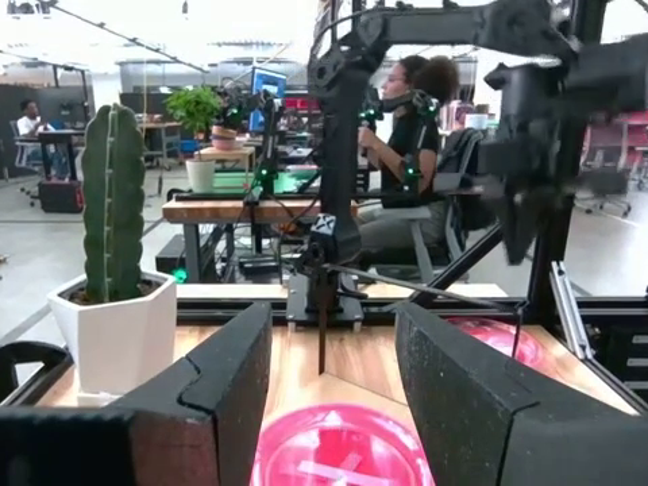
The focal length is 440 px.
Compare the depth of point (627,84) and point (315,335); which is closer to the camera? point (627,84)
Point (239,143) — depth in cm? Digits only. 221
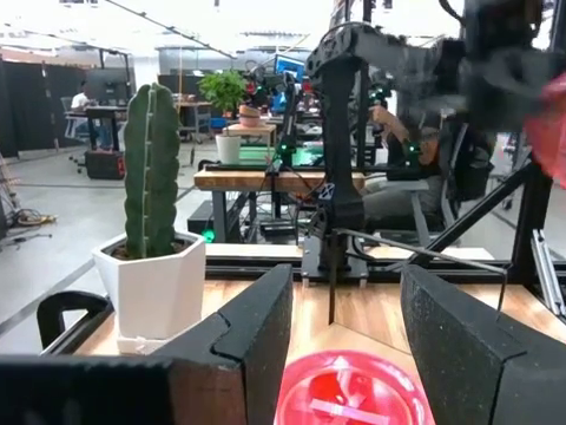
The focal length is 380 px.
Compare the depth of point (400,365) and point (280,148); which is closer to the camera? point (400,365)
Point (25,181) — depth in cm? Digits only. 511
